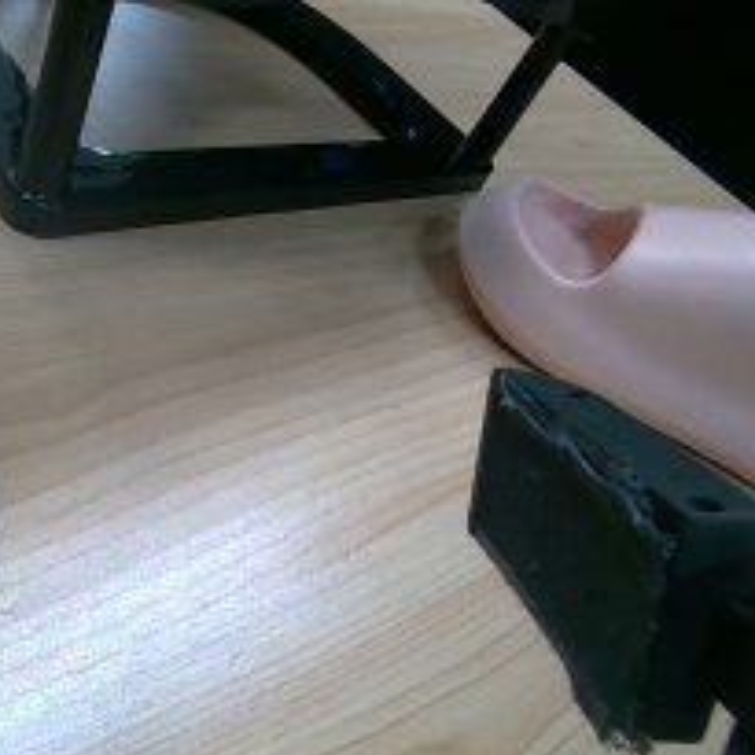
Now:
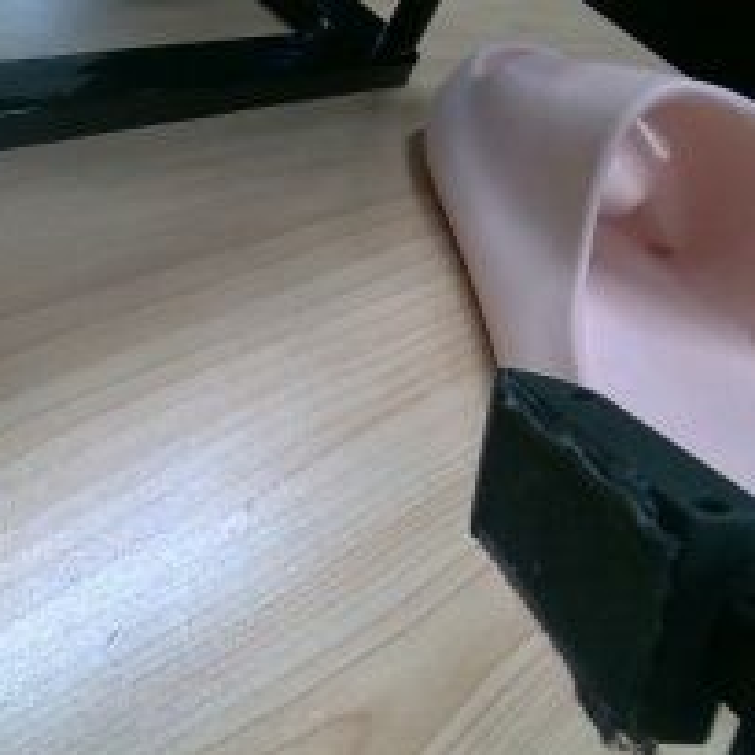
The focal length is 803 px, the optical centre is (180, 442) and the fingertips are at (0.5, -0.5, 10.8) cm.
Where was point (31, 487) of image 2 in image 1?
[167, 523]
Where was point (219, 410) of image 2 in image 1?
[322, 471]
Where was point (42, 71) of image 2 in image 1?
[175, 162]
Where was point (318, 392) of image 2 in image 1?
[405, 462]
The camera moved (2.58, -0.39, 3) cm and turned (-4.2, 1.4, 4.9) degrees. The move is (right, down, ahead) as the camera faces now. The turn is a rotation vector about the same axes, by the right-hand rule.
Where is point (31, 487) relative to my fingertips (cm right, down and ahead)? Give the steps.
Match in image 1: (167, 523)
Lens distortion: small
With the camera's turn undone = (167, 523) rotated by (4.2, -1.4, -4.9) degrees = (152, 466)
Shift in x = 152 − 31 = 121 px
Pixels from centre = 152 − 180 = -28 px
Depth = (focal length × move right − pixels from centre × move ahead) / shift = (803 × 2.58 − (-28) × 3) / 121 = (2071.74 − (-84)) / 121 = 2155.74 / 121 = 17.8 cm
Right of the camera = (x − centre x) × depth / focal length = (31 − 180) × 17.8 / 803 = -3.3 cm
Down from the camera = (y − centre y) × depth / focal length = (487 − 442) × 17.8 / 803 = 1.0 cm
Offset = (right, down, depth) − fingertips = (-3.3, 1.0, 17.8) − (0.5, -0.5, 10.8) = (-3.8, 1.5, 7.0) cm
Between the fingers? no
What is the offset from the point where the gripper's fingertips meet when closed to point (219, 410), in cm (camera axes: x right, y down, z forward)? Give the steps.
Match in image 1: (322, 471)
Lens distortion: small
With the camera's turn undone = (322, 471) rotated by (4.2, -1.4, -4.9) degrees = (301, 401)
Shift in x = 301 − 219 = 82 px
Pixels from centre = 301 − 180 = 121 px
Depth = (focal length × move right − pixels from centre × move ahead) / shift = (803 × 2.58 − 121 × 3) / 82 = (2071.74 − 363) / 82 = 1708.74 / 82 = 20.8 cm
Right of the camera = (x − centre x) × depth / focal length = (219 − 180) × 20.8 / 803 = 1.0 cm
Down from the camera = (y − centre y) × depth / focal length = (410 − 442) × 20.8 / 803 = -0.8 cm
Offset = (right, down, depth) − fingertips = (1.0, -0.8, 20.8) − (0.5, -0.5, 10.8) = (0.5, -0.3, 10.0) cm
Between the fingers? no
